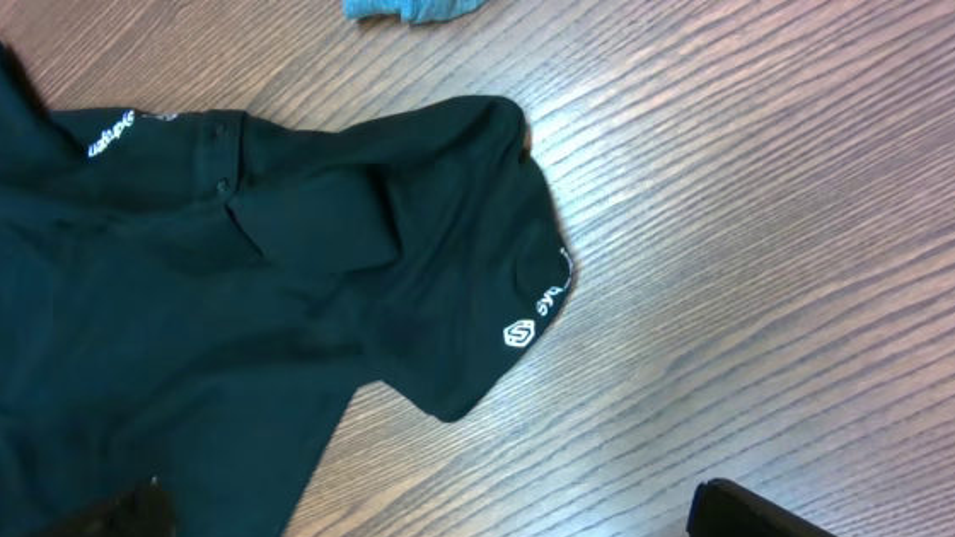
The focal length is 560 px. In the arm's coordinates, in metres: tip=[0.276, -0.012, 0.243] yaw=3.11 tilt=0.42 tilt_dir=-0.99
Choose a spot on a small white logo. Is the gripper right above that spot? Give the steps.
Small white logo: at (520, 331)
Where the gripper would land: (532, 330)
Gap right in the image ≈ -0.006 m
Gap up in the image ≈ -0.001 m
Image right, in the arm's axes = (cos(yaw), sin(yaw)) = (cos(3.11), sin(3.11)) = (-1.000, 0.032)
Image up, in the arm's axes = (-sin(yaw), cos(yaw)) = (-0.032, -1.000)
Move = gap right * image right + gap up * image up = -0.006 * (-1.000, 0.032) + (-0.001) * (-0.032, -1.000) = (0.006, 0.001) m
Goal = tip + move = (0.276, -0.012) + (0.006, 0.001) = (0.282, -0.011) m
Distance to move = sqrt(0.006^2 + 0.001^2) = 0.006 m
Lined up (within 0.02 m)? 0.006 < 0.02, so yes
